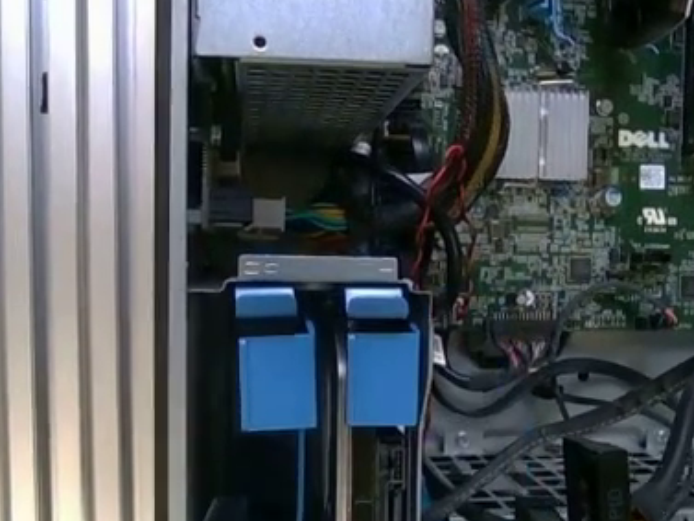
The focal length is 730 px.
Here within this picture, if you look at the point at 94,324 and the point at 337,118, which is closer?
the point at 337,118

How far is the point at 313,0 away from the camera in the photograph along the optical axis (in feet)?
0.624

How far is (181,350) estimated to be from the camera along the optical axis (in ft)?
0.594

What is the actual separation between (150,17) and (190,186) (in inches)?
7.07

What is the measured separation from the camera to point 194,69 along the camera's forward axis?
7.72 inches

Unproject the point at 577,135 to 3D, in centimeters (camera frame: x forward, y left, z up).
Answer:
(34.2, -10.6, 5.7)

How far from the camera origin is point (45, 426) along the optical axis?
33.5 centimetres

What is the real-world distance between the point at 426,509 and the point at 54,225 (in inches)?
8.56

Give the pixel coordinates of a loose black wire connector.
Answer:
(599,494)

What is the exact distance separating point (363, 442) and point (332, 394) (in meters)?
0.017

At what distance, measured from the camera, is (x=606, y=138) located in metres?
0.354

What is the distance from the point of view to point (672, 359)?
14.67 inches

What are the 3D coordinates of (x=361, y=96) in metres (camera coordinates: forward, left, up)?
(0.228, -0.004, 0.050)

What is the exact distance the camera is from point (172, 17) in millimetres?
181

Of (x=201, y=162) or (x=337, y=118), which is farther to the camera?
(x=337, y=118)

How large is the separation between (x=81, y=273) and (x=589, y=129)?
250 millimetres

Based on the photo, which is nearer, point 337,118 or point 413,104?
point 337,118

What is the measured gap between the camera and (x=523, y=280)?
349mm
